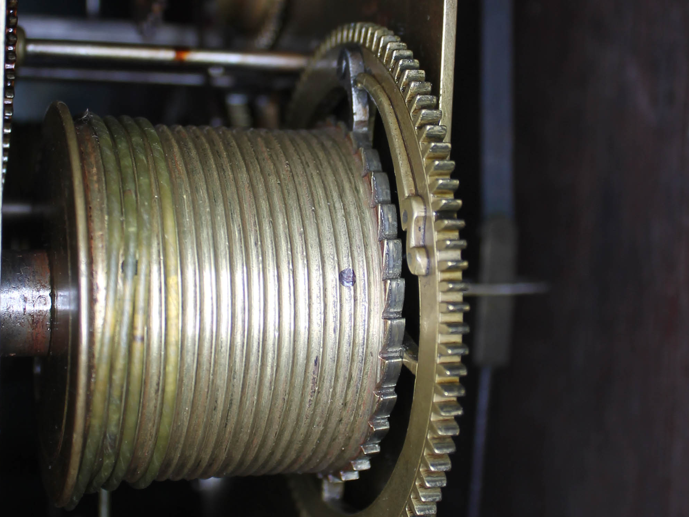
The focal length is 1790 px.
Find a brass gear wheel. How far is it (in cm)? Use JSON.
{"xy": [439, 292], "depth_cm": 24.2}
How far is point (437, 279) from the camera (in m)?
0.243
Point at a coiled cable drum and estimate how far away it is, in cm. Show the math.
Position in the image: (216, 302)
Endpoints: (172, 476), (258, 132)
Size in pixels = sqrt((258 - 172)**2 + (476 - 132)**2) = 355 px
Physical size ~ 4.9 cm
Depth = focal length * physical size / size in pixels = 1790 * 4.9 / 355 = 24.7 cm
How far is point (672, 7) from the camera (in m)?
0.302
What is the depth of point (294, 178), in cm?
25.7
